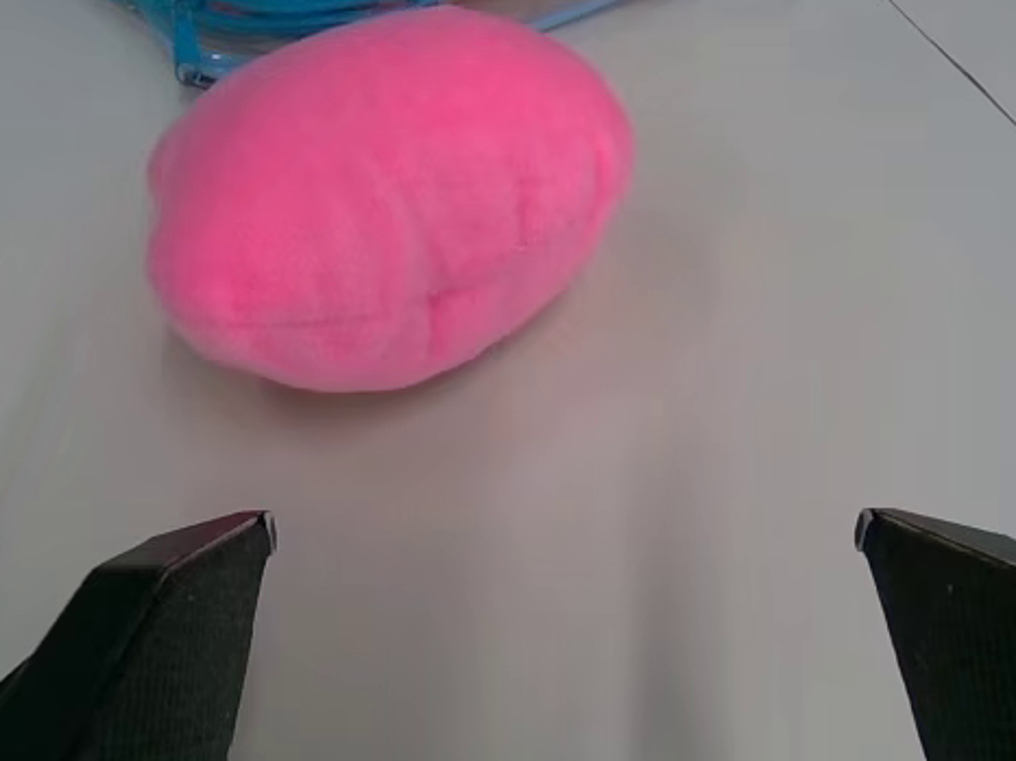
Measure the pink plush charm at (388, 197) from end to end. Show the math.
Real span ≈ 9.1 cm
Edge pixels: (159, 299), (612, 100)
Apparent span = sqrt((612 - 159)^2 + (299 - 100)^2) = 495 px
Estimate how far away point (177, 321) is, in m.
0.15
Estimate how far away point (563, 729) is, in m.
0.15
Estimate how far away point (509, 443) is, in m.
0.18
